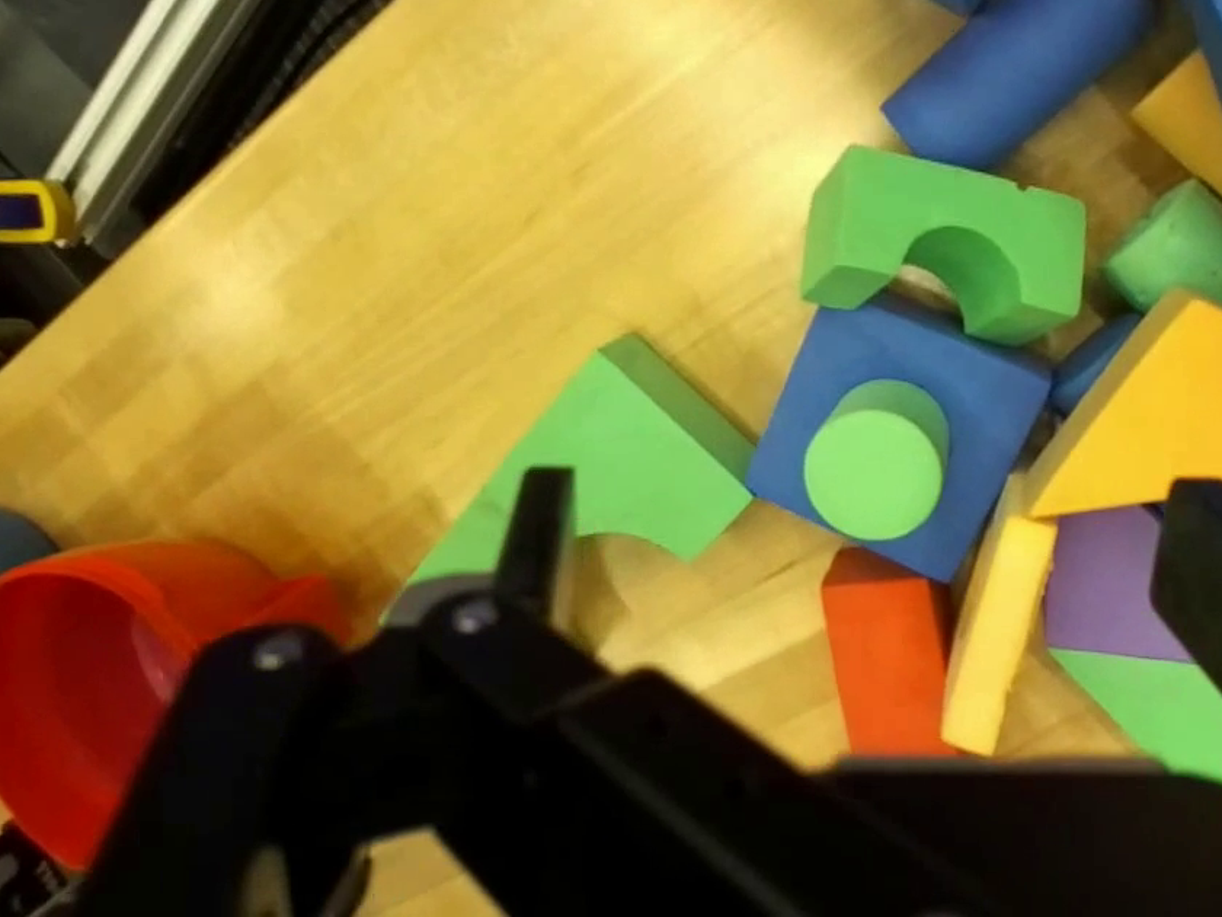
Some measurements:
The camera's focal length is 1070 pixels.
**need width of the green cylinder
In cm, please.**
3.9

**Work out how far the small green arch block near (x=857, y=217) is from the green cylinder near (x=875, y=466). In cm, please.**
7.1

